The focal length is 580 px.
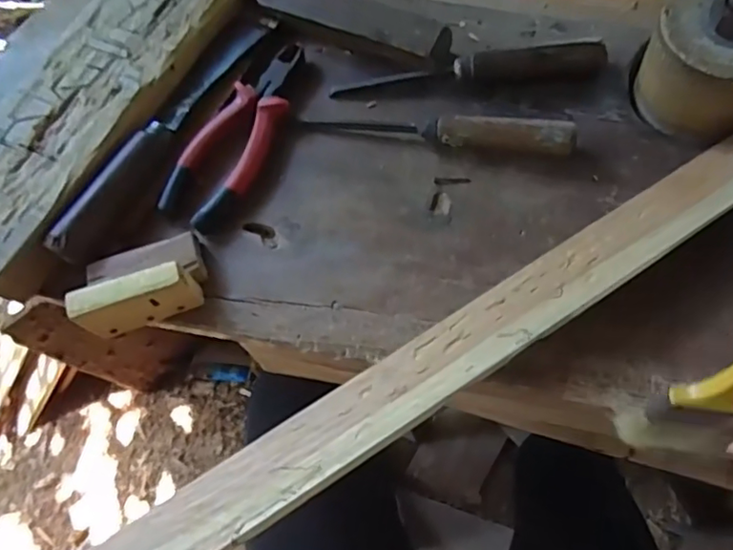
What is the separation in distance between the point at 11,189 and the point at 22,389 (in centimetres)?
115.4

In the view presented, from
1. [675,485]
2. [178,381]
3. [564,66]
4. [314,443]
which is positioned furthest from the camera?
[178,381]

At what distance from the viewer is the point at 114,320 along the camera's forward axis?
43.5 cm

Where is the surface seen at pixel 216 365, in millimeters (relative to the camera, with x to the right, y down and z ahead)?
(-309, 190, 1247)

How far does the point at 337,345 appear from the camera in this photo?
426 mm

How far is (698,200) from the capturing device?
39.3cm

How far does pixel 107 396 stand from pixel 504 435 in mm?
876

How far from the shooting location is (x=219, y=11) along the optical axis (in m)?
0.533

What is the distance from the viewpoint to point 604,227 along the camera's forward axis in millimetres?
414

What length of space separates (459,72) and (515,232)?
153 millimetres

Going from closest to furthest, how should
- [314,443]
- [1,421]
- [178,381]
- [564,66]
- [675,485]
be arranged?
[314,443] → [564,66] → [675,485] → [178,381] → [1,421]

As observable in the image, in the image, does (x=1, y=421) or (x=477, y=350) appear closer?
(x=477, y=350)

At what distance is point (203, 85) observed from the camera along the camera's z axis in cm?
52.0

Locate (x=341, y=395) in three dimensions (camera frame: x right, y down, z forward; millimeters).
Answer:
(-16, 82, 391)

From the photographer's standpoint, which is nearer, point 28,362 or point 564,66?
point 564,66

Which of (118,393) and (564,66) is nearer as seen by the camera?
(564,66)

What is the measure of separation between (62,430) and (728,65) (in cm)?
146.5

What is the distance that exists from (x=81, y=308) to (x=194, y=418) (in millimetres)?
874

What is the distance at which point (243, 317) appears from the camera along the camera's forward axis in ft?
1.454

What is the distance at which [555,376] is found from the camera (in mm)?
387

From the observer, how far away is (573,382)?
38.5cm

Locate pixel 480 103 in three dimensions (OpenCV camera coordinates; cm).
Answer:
(9.9, -14.8, 49.1)

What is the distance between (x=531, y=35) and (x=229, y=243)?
0.326 meters
